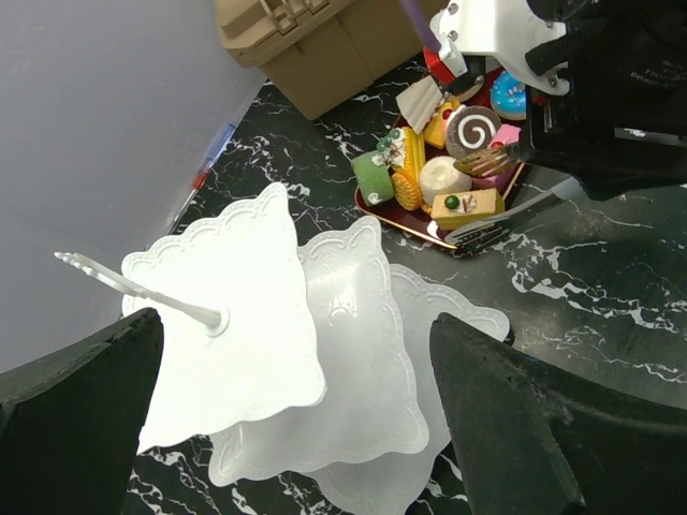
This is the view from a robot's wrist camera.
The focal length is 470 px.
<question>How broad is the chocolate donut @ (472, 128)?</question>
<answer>~0.06m</answer>
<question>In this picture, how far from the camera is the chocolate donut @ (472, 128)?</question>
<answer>~0.50m</answer>
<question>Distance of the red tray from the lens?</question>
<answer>~0.54m</answer>
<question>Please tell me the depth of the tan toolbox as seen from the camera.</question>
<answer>~0.55m</answer>
